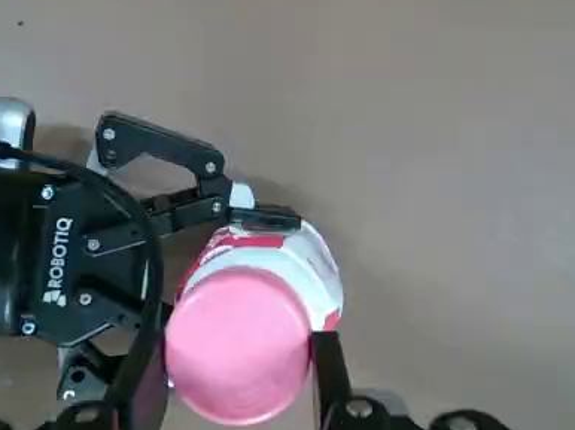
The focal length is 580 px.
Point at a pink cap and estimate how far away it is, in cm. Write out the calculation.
Pixel: (239, 328)
Endpoints: (238, 268), (238, 424)
Size in the image = 424 - 268 = 156 px
True size: about 4.0 cm
Depth = focal length * true size / size in the image = 580 * 4.0 / 156 = 14.9 cm
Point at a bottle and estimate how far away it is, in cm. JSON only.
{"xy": [259, 290], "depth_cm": 14.8}
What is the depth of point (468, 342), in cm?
34.6
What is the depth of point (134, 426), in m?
0.115
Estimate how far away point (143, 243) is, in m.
0.234
